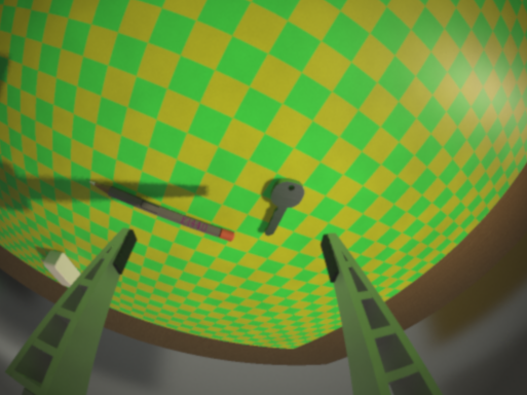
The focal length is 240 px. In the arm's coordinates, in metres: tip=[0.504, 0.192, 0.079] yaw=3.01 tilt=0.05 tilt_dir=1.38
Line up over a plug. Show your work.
Plug: at (61, 267)
Where the gripper would land: (231, 186)
Error right in the picture ≈ -0.190 m
Error up in the picture ≈ -0.103 m
Picture right, in the arm's axes = (cos(yaw), sin(yaw)) = (cos(3.01), sin(3.01)) = (-0.991, 0.131)
Picture up, in the arm's axes = (-sin(yaw), cos(yaw)) = (-0.131, -0.991)
Move = error right × picture right + error up × picture up = -0.190 × (-0.991, 0.131) + (-0.103) × (-0.131, -0.991) = (0.202, 0.077) m
Goal = tip + move = (0.504, 0.192) + (0.202, 0.077) = (0.706, 0.269) m
Length of the move = √(0.202² + 0.077²) = 0.216 m
Lined up already (within 0.02 m)? 0.216 ≥ 0.02, so no
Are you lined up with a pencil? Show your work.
Pencil: at (165, 212)
Where the gripper would land: (231, 186)
Error right in the picture ≈ -0.042 m
Error up in the picture ≈ -0.018 m
Picture right, in the arm's axes = (cos(yaw), sin(yaw)) = (cos(3.01), sin(3.01)) = (-0.991, 0.131)
Picture up, in the arm's axes = (-sin(yaw), cos(yaw)) = (-0.131, -0.991)
Move = error right × picture right + error up × picture up = -0.042 × (-0.991, 0.131) + (-0.018) × (-0.131, -0.991) = (0.044, 0.012) m
Goal = tip + move = (0.504, 0.192) + (0.044, 0.012) = (0.548, 0.204) m
Length of the move = √(0.044² + 0.012²) = 0.046 m
Lined up (within 0.02 m)? 0.046 ≥ 0.02, so no
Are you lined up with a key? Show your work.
Key: at (284, 201)
Where the gripper would land: (231, 186)
Error right in the picture ≈ 0.032 m
Error up in the picture ≈ -0.007 m
Picture right, in the arm's axes = (cos(yaw), sin(yaw)) = (cos(3.01), sin(3.01)) = (-0.991, 0.131)
Picture up, in the arm's axes = (-sin(yaw), cos(yaw)) = (-0.131, -0.991)
Move = error right × picture right + error up × picture up = 0.032 × (-0.991, 0.131) + (-0.007) × (-0.131, -0.991) = (-0.031, 0.011) m
Goal = tip + move = (0.504, 0.192) + (-0.031, 0.011) = (0.473, 0.203) m
Length of the move = √((-0.031)² + 0.011²) = 0.033 m
Lined up (within 0.02 m)? 0.033 ≥ 0.02, so no
